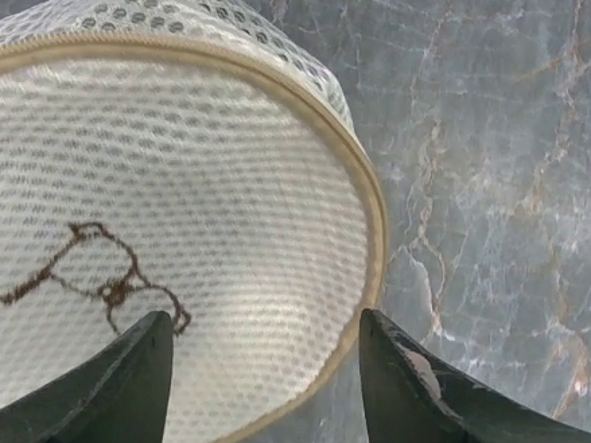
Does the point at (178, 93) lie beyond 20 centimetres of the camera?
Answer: No
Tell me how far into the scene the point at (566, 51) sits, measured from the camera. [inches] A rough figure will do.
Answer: Approx. 10 inches
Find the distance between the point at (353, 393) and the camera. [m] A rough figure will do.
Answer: Approx. 0.25 metres
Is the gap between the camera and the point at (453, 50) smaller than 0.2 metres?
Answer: No
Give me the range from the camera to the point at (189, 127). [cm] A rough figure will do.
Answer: Approx. 14 centimetres
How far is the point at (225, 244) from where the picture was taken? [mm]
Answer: Approx. 167 millimetres
